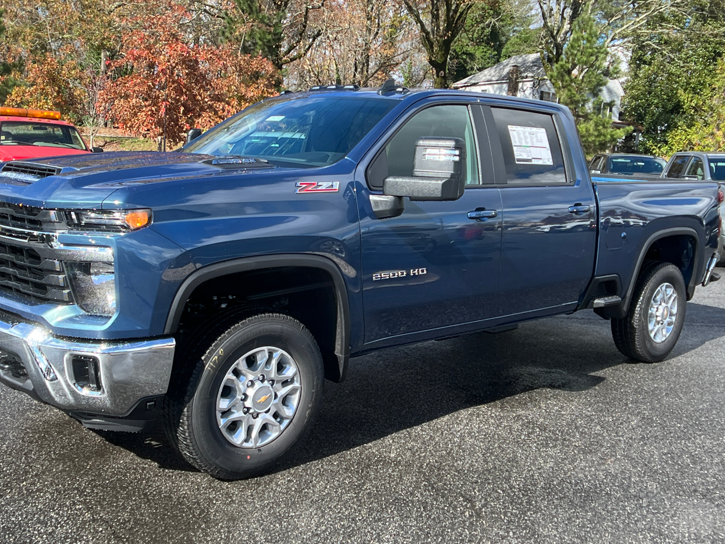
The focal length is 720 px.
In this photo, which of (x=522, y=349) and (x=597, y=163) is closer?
(x=522, y=349)

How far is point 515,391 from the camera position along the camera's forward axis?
514cm

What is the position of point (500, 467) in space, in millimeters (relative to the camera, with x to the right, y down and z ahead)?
(727, 1032, 3875)

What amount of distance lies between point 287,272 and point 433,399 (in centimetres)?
174

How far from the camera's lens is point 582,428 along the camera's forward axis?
4476mm

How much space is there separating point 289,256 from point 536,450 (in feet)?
6.03

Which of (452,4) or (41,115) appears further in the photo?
(452,4)

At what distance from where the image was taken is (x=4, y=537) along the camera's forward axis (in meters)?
2.98

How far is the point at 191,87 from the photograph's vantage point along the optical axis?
15.8 meters

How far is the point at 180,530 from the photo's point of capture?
310cm

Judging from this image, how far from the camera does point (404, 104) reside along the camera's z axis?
4149 mm

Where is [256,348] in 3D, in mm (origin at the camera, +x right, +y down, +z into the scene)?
(-509, 366, 3443)

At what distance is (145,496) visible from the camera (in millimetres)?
3376

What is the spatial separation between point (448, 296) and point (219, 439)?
1595mm

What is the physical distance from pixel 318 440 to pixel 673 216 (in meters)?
3.47

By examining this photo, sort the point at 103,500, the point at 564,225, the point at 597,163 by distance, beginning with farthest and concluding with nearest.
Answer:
the point at 597,163, the point at 564,225, the point at 103,500

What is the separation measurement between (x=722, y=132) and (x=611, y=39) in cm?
678

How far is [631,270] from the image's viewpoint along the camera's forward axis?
5.54 metres

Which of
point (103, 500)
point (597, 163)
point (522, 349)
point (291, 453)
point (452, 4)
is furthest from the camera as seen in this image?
point (452, 4)

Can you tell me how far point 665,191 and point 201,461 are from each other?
4.22 m

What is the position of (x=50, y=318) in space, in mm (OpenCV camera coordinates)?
(-1350, 203, 3080)

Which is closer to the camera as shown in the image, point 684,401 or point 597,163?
point 684,401

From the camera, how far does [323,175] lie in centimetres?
364
